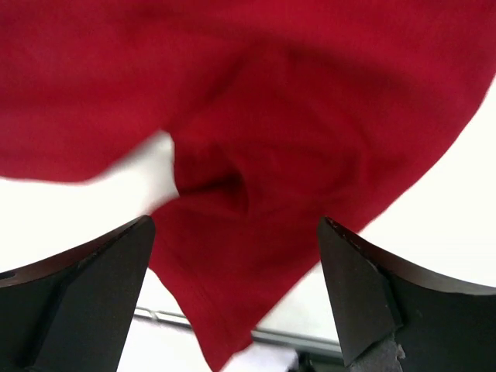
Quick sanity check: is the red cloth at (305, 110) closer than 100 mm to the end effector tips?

yes

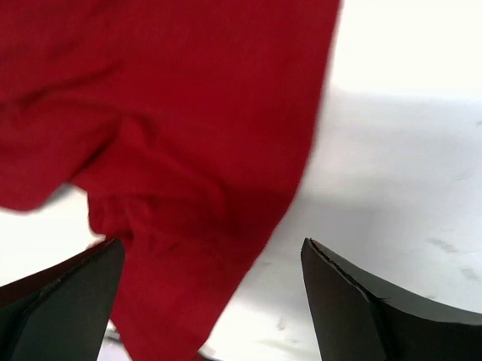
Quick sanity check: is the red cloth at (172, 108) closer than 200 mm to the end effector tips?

yes

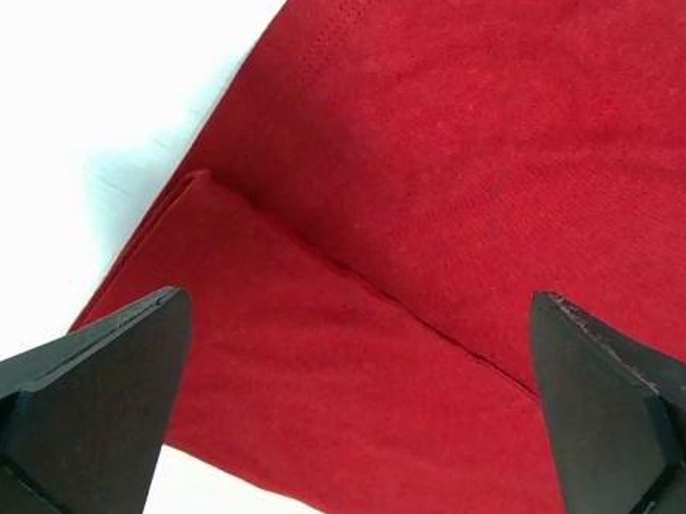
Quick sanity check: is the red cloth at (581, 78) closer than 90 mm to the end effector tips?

no

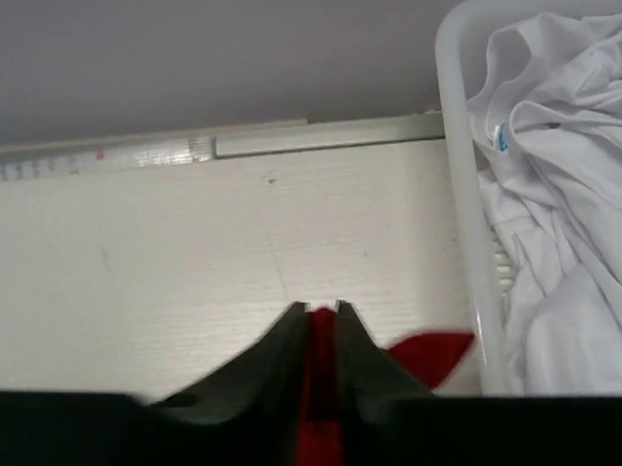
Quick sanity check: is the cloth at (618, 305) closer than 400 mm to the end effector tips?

yes

